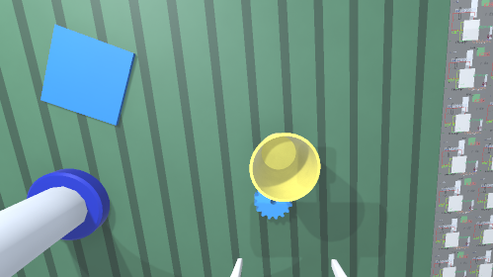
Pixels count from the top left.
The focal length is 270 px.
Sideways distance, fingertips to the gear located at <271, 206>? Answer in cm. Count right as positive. -0.6
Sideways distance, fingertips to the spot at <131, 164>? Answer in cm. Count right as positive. -18.3
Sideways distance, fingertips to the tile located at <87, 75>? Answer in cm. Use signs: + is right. -21.9
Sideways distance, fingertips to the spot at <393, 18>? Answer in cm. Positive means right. 14.0
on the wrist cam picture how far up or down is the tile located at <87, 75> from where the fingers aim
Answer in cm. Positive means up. 10.7
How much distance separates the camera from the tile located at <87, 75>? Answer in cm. 30.9
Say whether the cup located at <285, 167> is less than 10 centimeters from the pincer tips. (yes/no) No
